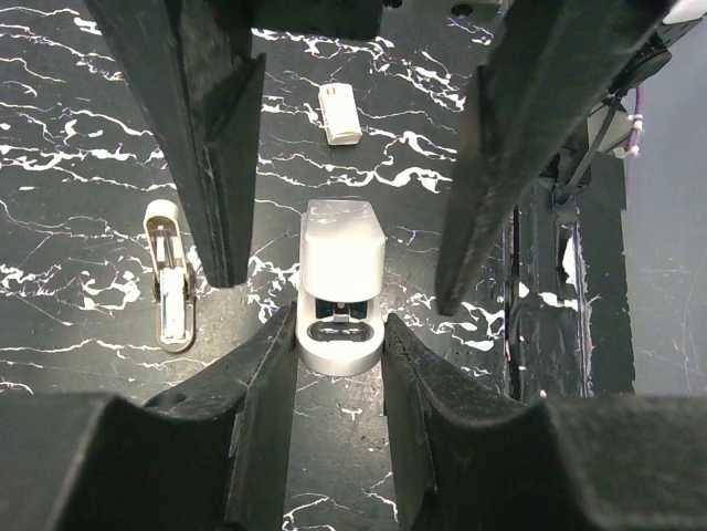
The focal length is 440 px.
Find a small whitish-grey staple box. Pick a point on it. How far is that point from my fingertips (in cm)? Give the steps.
Where the fingertips would meet: pixel (340, 323), depth ≈ 14.9 cm
Small whitish-grey staple box: pixel (339, 115), depth ≈ 39.5 cm
Ahead = object depth − fingertip depth = 39.5 − 14.9 = 24.6 cm
Right of the fingertips ≈ -0.3 cm
Down from the fingertips ≈ -15.8 cm
Straight-line distance = √(ahead² + right² + down²) = √(24.6² + (-0.3)² + (-15.8)²) = 29.2 cm
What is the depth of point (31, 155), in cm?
34.6
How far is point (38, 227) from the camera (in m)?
0.331
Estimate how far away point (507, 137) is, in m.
0.084
